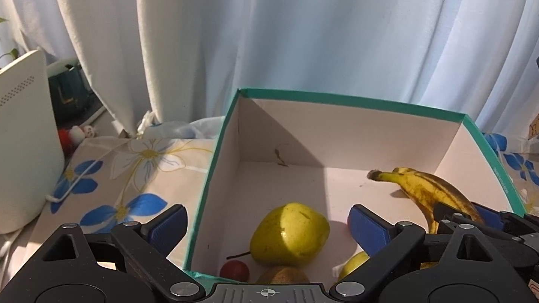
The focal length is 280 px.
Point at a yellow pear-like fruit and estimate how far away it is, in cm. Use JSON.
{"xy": [292, 233], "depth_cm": 22.3}
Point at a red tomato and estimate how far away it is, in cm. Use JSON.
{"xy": [233, 270], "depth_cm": 22.6}
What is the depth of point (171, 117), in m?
0.430
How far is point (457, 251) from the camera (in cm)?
6.9
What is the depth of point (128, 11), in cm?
34.7
